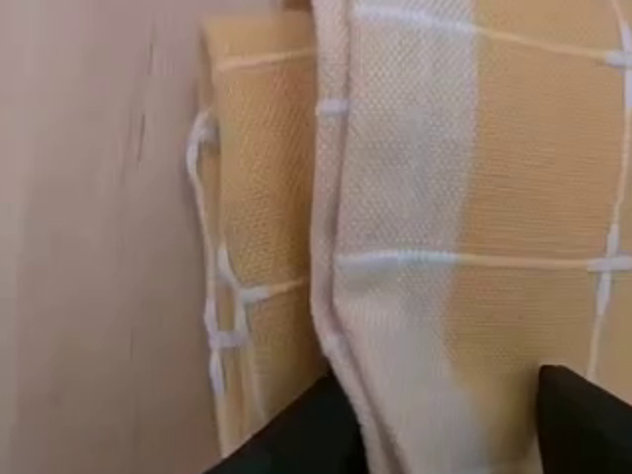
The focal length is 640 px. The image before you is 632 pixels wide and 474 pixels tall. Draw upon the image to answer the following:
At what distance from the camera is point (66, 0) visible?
117 mm

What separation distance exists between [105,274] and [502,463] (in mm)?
71

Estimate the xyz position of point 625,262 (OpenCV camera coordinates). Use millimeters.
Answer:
(54, 4, 106)

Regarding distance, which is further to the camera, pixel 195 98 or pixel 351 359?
pixel 195 98

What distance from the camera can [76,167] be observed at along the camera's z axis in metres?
0.11

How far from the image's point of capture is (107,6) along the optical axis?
0.12m

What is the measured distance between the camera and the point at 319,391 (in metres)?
0.09

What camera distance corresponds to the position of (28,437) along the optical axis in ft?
0.34

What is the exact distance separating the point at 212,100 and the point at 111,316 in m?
0.04

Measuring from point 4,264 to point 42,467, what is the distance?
0.03 m

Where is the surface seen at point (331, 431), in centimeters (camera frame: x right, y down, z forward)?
(0.2, 2.3, 7.5)

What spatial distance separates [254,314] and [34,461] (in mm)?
41

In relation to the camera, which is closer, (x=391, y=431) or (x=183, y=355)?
(x=391, y=431)

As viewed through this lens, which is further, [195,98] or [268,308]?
[195,98]

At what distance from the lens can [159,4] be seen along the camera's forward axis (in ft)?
0.40

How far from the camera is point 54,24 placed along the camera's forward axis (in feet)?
0.38

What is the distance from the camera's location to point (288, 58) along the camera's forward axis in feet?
0.33

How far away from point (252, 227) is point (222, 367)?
25 millimetres

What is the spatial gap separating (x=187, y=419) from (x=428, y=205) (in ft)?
0.17

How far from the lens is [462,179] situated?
95 millimetres

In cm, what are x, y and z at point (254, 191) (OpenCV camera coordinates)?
(-0.9, -0.7, 9.7)
